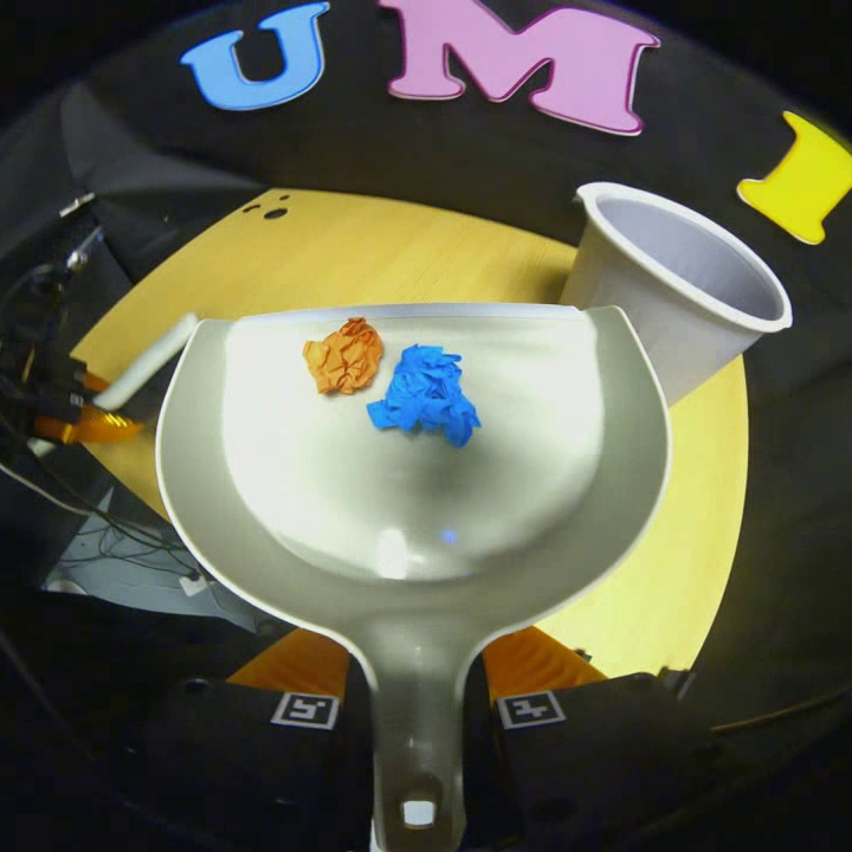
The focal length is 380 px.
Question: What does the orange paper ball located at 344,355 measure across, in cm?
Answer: Approximately 3.6 centimeters

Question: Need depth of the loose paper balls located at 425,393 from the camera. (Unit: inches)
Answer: Approximately 6.2 inches

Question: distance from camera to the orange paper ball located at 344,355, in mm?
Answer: Approximately 161 millimeters

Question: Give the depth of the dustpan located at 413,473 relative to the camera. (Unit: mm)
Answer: Approximately 153 millimeters

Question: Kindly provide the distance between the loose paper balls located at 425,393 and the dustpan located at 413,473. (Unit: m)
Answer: Approximately 0.038 meters

